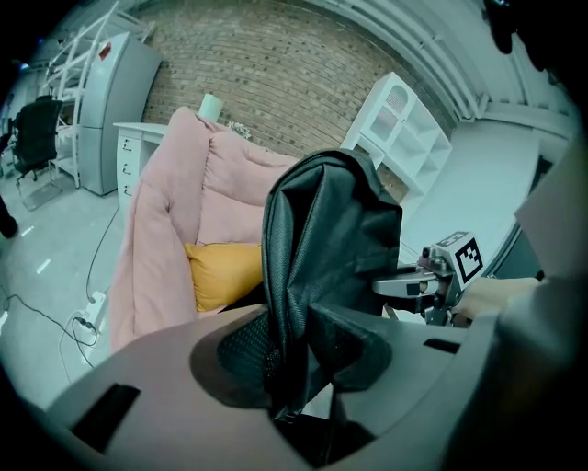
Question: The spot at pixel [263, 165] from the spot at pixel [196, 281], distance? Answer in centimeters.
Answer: roughly 40.7 centimeters

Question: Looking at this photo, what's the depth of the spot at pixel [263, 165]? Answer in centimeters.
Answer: roughly 43.9 centimeters

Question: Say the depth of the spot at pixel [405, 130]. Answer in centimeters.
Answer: roughly 80.2 centimeters

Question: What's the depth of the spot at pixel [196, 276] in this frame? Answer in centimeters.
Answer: roughly 28.6 centimeters

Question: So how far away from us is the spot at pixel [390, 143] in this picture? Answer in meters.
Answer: roughly 0.860 meters

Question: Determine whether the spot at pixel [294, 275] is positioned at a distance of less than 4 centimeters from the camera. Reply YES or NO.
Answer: NO

